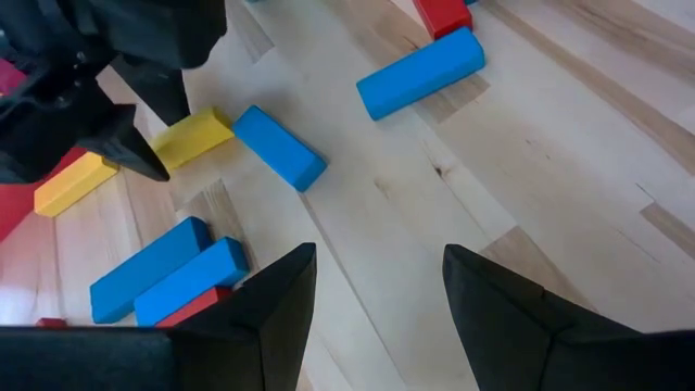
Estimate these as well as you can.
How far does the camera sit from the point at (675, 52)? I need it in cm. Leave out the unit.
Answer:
17.7
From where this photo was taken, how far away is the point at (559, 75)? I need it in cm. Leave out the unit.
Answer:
19.4
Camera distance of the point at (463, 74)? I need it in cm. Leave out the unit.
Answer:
20.8
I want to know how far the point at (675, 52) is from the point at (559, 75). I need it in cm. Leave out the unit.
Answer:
5.2
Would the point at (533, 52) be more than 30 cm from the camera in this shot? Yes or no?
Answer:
no
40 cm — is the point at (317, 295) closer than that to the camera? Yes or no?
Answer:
yes
